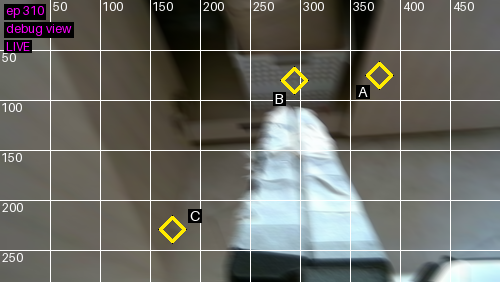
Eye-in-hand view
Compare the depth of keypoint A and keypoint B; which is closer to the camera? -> keypoint A
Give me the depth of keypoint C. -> 26.5 inches
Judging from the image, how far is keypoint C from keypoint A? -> 21.2 inches
